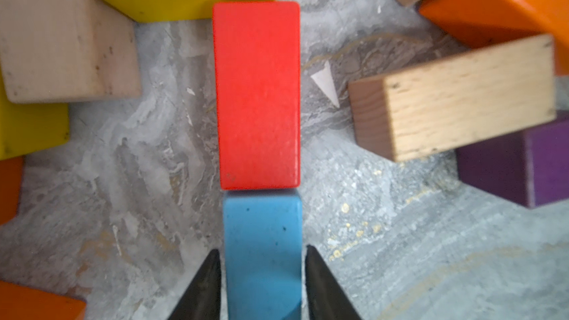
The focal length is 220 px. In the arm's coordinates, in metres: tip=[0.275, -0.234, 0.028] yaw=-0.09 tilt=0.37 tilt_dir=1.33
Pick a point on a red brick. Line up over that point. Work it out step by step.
Red brick: at (256, 95)
Going straight down, the gripper lands at: (263, 256)
Gap right in the image ≈ -0.003 m
Gap up in the image ≈ 0.063 m
Image right, in the arm's axes = (cos(yaw), sin(yaw)) = (cos(-0.09), sin(-0.09)) = (0.996, -0.090)
Image up, in the arm's axes = (-sin(yaw), cos(yaw)) = (0.090, 0.996)
Move = gap right · image right + gap up · image up = -0.003 · (0.996, -0.090) + 0.063 · (0.090, 0.996) = (0.003, 0.063) m
Goal = tip + move = (0.275, -0.234) + (0.003, 0.063) = (0.278, -0.171) m
Distance to move = √(0.003² + 0.063²) = 0.063 m
Already lined up (within 0.02 m)? 0.063 ≥ 0.02, so no
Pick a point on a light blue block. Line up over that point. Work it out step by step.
Light blue block: at (261, 223)
Going straight down, the gripper lands at: (263, 256)
Gap right in the image ≈ -0.001 m
Gap up in the image ≈ 0.021 m
Image right, in the arm's axes = (cos(yaw), sin(yaw)) = (cos(-0.09), sin(-0.09)) = (0.996, -0.090)
Image up, in the arm's axes = (-sin(yaw), cos(yaw)) = (0.090, 0.996)
Move = gap right · image right + gap up · image up = -0.001 · (0.996, -0.090) + 0.021 · (0.090, 0.996) = (0.001, 0.021) m
Goal = tip + move = (0.275, -0.234) + (0.001, 0.021) = (0.276, -0.213) m
Distance to move = √(0.001² + 0.021²) = 0.021 m
Already lined up (within 0.02 m)? 0.021 ≥ 0.02, so no
